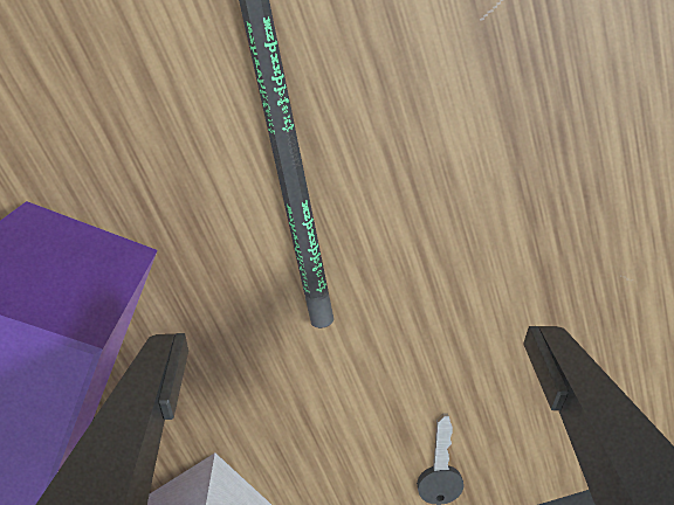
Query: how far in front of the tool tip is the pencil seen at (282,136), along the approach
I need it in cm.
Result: 7.9
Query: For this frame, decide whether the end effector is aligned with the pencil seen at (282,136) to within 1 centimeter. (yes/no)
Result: no
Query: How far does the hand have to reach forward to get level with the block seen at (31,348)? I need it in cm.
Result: 1.2
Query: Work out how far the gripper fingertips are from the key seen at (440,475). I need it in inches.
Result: 6.3
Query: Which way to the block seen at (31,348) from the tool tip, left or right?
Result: left
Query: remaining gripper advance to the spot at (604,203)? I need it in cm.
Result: 8.3
